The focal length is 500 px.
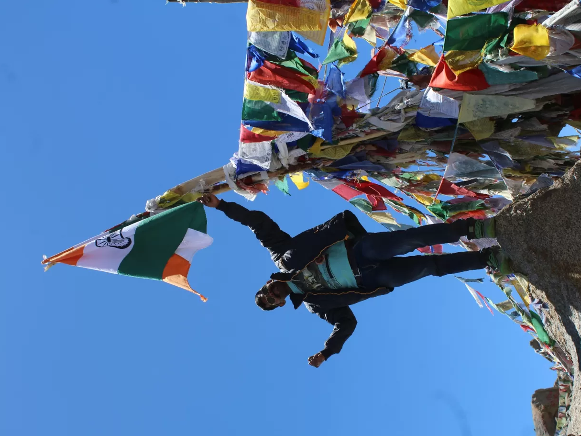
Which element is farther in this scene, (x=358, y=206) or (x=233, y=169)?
(x=358, y=206)

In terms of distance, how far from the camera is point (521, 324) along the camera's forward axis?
6.22 metres

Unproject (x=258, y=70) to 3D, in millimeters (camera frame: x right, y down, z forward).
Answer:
(-239, -1121, 3825)

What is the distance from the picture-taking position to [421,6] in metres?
3.52

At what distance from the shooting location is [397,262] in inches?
151

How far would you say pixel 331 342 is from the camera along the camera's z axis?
4200mm

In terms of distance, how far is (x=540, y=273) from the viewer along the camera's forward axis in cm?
324

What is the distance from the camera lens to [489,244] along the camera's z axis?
535 cm

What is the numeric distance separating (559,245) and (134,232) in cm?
324

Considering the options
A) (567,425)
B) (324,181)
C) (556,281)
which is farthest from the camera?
(324,181)

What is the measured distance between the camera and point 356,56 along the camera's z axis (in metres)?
3.80

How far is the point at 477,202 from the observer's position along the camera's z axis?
5007 millimetres

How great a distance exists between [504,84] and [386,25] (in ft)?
4.40

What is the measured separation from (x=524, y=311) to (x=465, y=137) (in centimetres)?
268

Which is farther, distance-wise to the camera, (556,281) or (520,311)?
(520,311)

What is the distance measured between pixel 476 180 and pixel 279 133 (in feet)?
6.32

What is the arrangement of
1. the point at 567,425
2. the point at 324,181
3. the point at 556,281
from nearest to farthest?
1. the point at 556,281
2. the point at 567,425
3. the point at 324,181

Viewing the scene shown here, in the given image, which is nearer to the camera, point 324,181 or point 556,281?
point 556,281

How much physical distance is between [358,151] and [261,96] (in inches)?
39.0

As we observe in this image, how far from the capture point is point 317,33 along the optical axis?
11.1ft

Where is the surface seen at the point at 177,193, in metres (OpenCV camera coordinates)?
(-1.00, -0.22, 4.47)

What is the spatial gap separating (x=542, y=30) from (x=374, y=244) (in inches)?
68.4

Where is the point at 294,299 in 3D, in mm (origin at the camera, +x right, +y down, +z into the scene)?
(33, 680, 4207)
